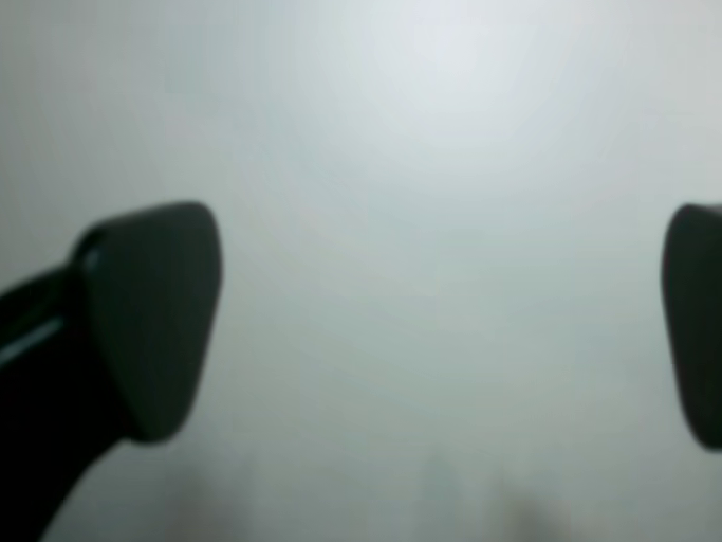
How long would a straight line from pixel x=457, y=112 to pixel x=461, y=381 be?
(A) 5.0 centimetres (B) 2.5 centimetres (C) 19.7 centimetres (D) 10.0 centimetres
D
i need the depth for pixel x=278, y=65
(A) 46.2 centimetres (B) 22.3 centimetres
B
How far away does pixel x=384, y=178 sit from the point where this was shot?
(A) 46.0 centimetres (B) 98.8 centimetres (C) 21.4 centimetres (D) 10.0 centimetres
C
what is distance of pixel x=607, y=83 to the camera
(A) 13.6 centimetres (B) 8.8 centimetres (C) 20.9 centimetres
C
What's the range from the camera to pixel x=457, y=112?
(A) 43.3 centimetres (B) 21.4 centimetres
B
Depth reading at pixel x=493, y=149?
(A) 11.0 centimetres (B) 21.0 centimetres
B
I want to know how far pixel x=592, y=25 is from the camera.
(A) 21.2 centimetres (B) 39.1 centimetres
A
